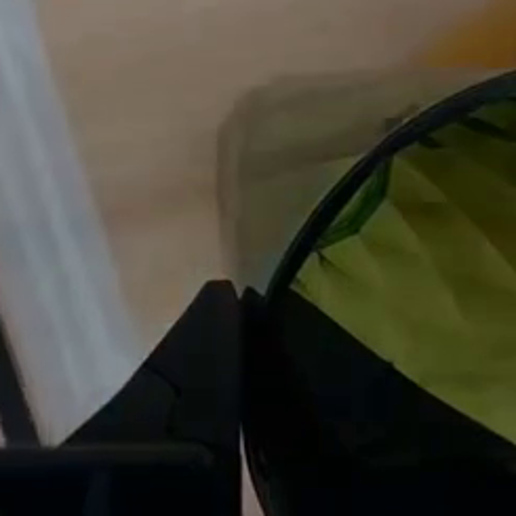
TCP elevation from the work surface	15.2 centimeters
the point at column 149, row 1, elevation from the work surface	0.0 centimeters
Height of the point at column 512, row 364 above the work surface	12.9 centimeters
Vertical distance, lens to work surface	26.0 centimeters
